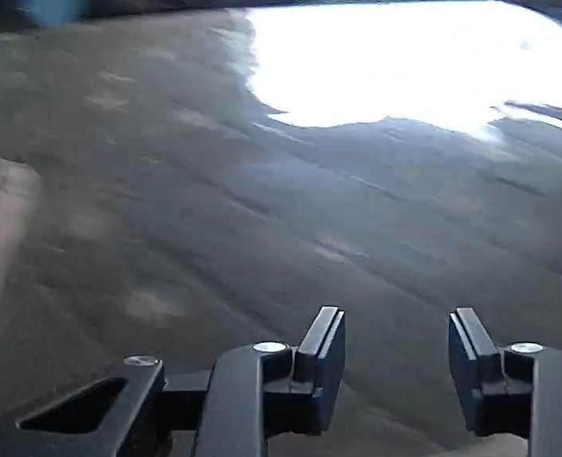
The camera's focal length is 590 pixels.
measured distance point 416,447 to point 109,398 (inches): 5
which nearer point 403,360 or point 281,388: point 281,388
point 416,447 camera range (inches): 8
more distant of point 62,181 / point 76,243: point 62,181
point 281,388 ↔ point 403,360 distance (inches): 5
viewer distance to point 109,398 (inches): 3
estimated 3D distance, point 76,243 to point 179,86 (inches): 7
point 179,86 depth estimate (inches): 17
